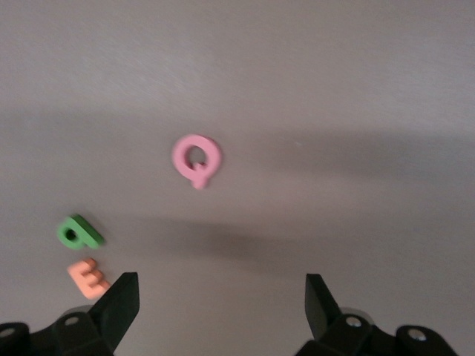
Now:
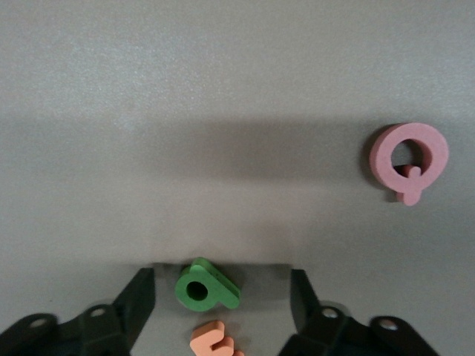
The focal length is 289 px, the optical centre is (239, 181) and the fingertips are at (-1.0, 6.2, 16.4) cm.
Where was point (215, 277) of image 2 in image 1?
[80, 226]
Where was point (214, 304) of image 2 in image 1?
[83, 245]
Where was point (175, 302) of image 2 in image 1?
[57, 240]
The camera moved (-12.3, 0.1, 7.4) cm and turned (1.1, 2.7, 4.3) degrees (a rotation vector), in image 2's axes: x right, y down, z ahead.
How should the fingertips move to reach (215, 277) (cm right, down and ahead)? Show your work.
Same point in image 1: (80, 226)
Lens distortion: small
Corrected for the turn = (80, 226) rotated by (-1.1, -2.7, -4.3) degrees = (65, 246)
Parallax in x = 65 − 215 = -150 px
Pixels from centre = 65 − 239 = -174 px
Depth = (focal length × move right − pixels from centre × move ahead) / parallax = (289 × (-12.3) − (-174) × 7.4) / (-150) = (-3554.7 − (-1287.6)) / (-150) = -2267.1 / (-150) = 15.1 cm
Right of the camera = (x − centre x) × depth / focal length = (215 − 239) × 15.1 / 289 = -1.3 cm
Down from the camera = (y − centre y) × depth / focal length = (277 − 181) × 15.1 / 289 = 5.0 cm
Offset = (right, down, depth) − fingertips = (-1.3, 5.0, 15.1) − (-1.0, 6.2, 16.4) = (-0.3, -1.2, -1.3) cm
Would the fingertips close on that exact spot? maybe
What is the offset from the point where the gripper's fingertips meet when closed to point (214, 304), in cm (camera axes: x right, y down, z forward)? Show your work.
Same point in image 1: (83, 245)
Lens distortion: small
Corrected for the turn = (83, 245) rotated by (-1.1, -2.7, -4.3) degrees = (70, 265)
Parallax in x = 70 − 214 = -144 px
Pixels from centre = 70 − 239 = -169 px
Depth = (focal length × move right − pixels from centre × move ahead) / parallax = (289 × (-12.3) − (-169) × 7.4) / (-144) = (-3554.7 − (-1250.6)) / (-144) = -2304.1 / (-144) = 16.0 cm
Right of the camera = (x − centre x) × depth / focal length = (214 − 239) × 16.0 / 289 = -1.4 cm
Down from the camera = (y − centre y) × depth / focal length = (304 − 181) × 16.0 / 289 = 6.8 cm
Offset = (right, down, depth) − fingertips = (-1.4, 6.8, 16.0) − (-1.0, 6.2, 16.4) = (-0.4, 0.6, -0.4) cm
Would the fingertips close on that exact spot? yes
